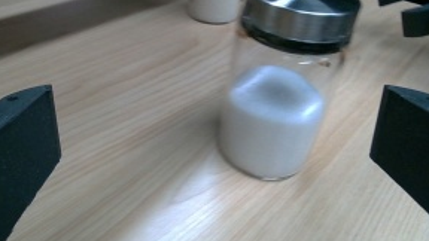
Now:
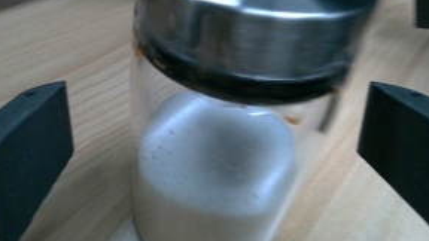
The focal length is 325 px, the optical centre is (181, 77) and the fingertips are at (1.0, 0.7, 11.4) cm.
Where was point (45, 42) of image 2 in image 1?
[131, 47]
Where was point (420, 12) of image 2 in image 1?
[405, 26]
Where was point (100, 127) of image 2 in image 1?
[185, 101]
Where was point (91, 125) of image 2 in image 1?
[178, 100]
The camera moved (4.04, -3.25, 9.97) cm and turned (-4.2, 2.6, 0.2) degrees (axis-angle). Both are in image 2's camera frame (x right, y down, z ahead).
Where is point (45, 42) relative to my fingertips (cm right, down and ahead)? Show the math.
Same point in image 1: (131, 47)
Lens distortion: small
With the camera's turn undone = (131, 47) rotated by (4.2, -2.6, -0.2) degrees = (115, 23)
Shift in x = 115 - 45 = 70 px
Pixels from centre = 115 - 181 = -66 px
Depth = (focal length * move right - pixels from centre * move ahead) / shift = (325 * 4.04 - (-66) * 9.97) / 70 = (1313 - (-658.02)) / 70 = 1971.02 / 70 = 28.2 cm
Right of the camera ~ -11.9 cm
Down from the camera ~ -3.1 cm
From the fingertips = (right, down, depth) - fingertips = (-11.9, -3.1, 28.2) - (1.0, 0.7, 11.4) = (-12.9, -3.8, 16.8) cm
Would the fingertips close on that exact spot? no
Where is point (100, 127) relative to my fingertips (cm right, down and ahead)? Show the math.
Same point in image 1: (185, 101)
Lens distortion: small
With the camera's turn undone = (185, 101) rotated by (4.2, -2.6, -0.2) degrees = (170, 77)
Shift in x = 170 - 100 = 70 px
Pixels from centre = 170 - 181 = -11 px
Depth = (focal length * move right - pixels from centre * move ahead) / shift = (325 * 4.04 - (-11) * 9.97) / 70 = (1313 - (-109.67)) / 70 = 1422.67 / 70 = 20.3 cm
Right of the camera = (x - centre x) * depth / focal length = (100 - 181) * 20.3 / 325 = -5.1 cm
Down from the camera = (y - centre y) * depth / focal length = (127 - 77) * 20.3 / 325 = 3.1 cm
From the fingertips = (right, down, depth) - fingertips = (-5.1, 3.1, 20.3) - (1.0, 0.7, 11.4) = (-6.1, 2.4, 8.9) cm
Would the fingertips close on that exact spot? no
